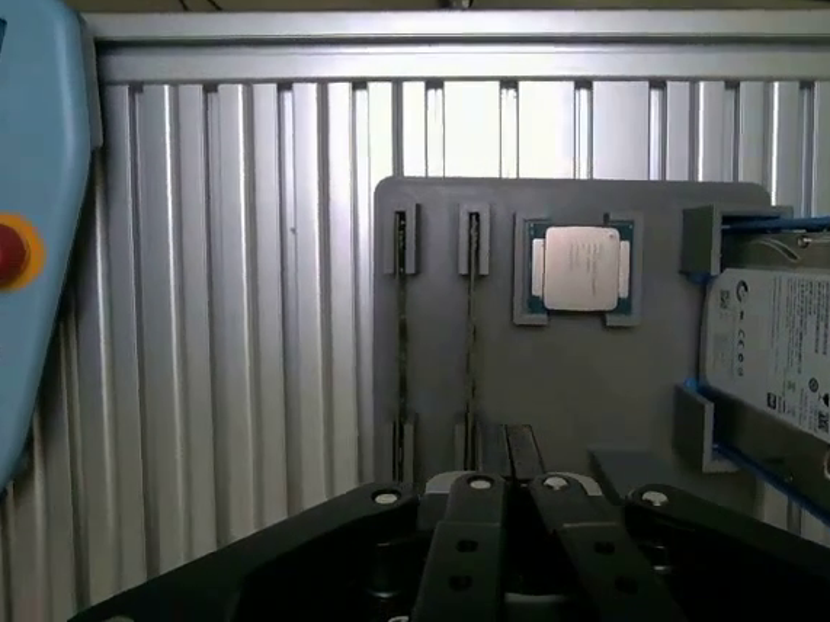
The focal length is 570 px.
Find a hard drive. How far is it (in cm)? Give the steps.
Position in the image: (822, 403)
Edge pixels: (814, 233), (814, 509)
Size in pixels = 509 - 233 = 276 px
Actual size ≈ 10.1 cm
Depth = focal length * actual size / size in pixels = 570 * 10.1 / 276 = 20.9 cm
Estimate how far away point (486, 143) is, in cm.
30.5
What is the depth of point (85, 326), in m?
0.311
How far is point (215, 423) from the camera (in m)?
0.314
